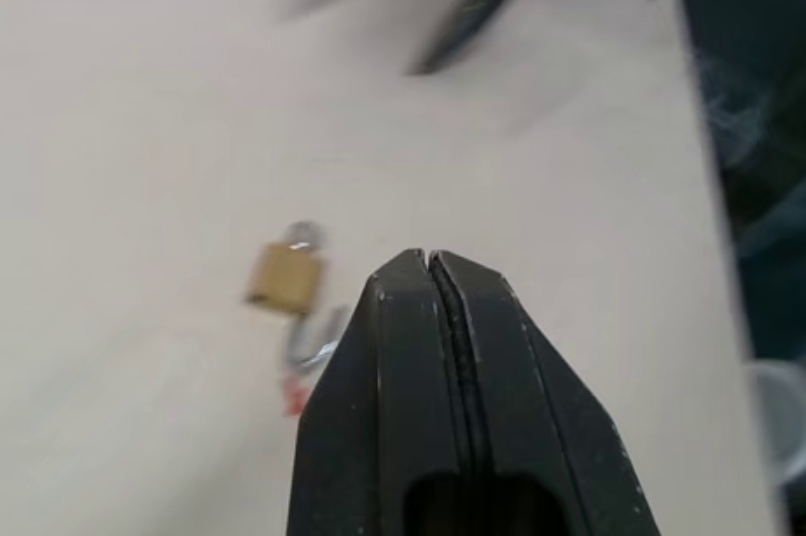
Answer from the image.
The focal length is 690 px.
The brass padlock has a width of 2 cm.
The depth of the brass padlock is 25 cm.
